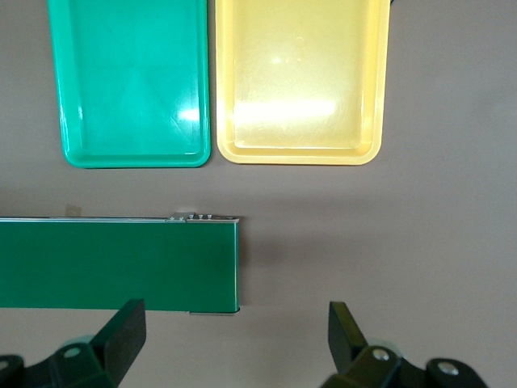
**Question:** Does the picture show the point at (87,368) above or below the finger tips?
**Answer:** Below.

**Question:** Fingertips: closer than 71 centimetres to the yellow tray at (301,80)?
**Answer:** Yes.

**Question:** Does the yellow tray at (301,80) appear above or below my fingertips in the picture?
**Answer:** Above.

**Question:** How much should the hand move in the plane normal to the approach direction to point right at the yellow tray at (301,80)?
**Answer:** 8.2 centimetres right / 20.7 centimetres up.

